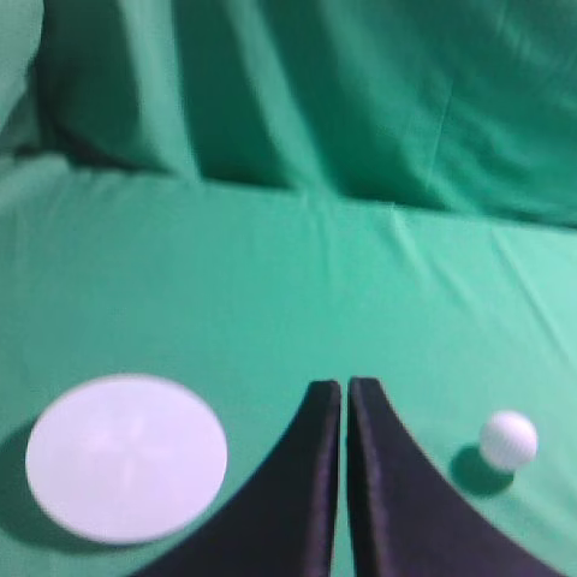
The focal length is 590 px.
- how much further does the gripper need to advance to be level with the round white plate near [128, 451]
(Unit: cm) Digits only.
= 20.4
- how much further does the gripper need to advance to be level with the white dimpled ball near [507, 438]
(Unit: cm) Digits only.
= 23.8
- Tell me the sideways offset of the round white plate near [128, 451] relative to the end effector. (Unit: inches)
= left: 5.3
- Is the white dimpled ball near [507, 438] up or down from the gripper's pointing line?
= down
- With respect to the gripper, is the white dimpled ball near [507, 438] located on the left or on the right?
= right
